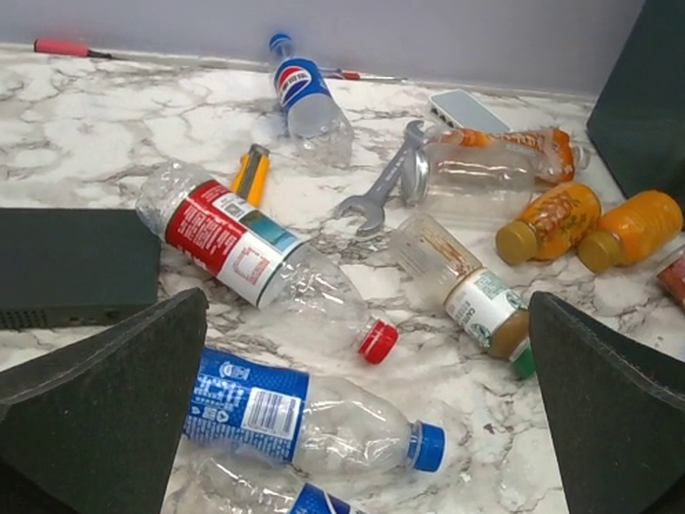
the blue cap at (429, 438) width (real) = 2.4 centimeters
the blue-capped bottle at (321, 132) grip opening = 5.2 centimeters
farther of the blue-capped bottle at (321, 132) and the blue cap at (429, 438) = the blue-capped bottle
